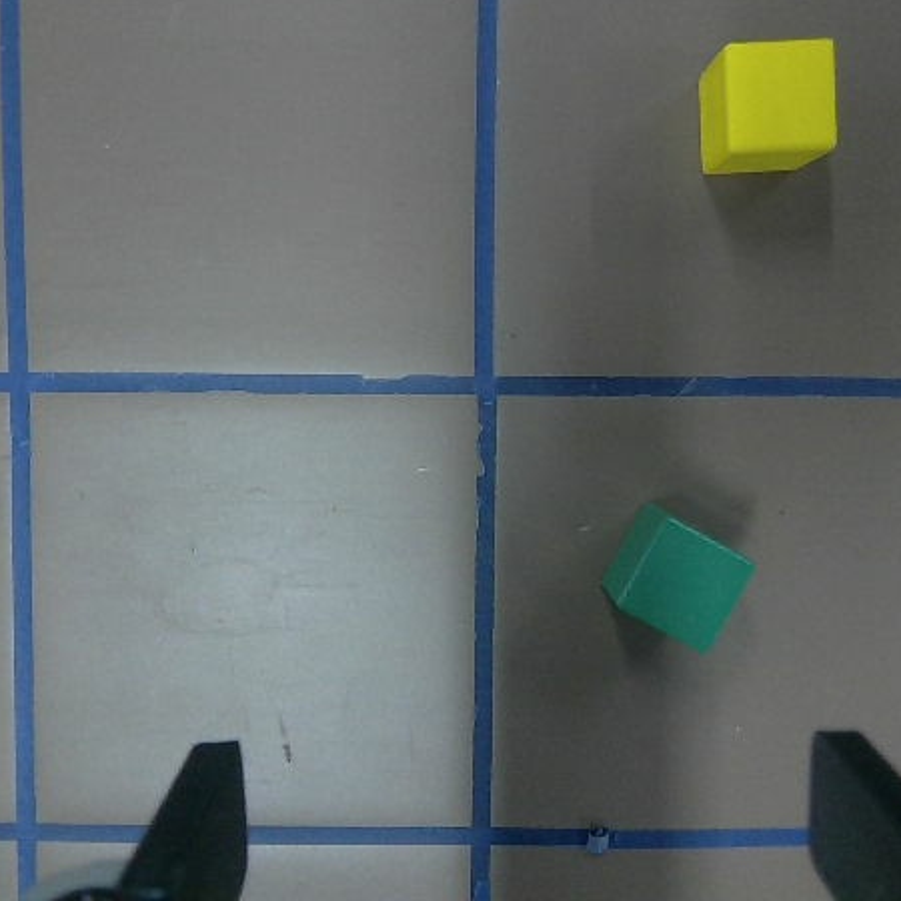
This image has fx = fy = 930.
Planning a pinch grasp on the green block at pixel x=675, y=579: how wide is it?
5.9 cm
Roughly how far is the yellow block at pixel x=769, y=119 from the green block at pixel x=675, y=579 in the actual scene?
21.3 cm
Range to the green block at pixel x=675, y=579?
42.9 cm
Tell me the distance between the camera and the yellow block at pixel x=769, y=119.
41.8 cm
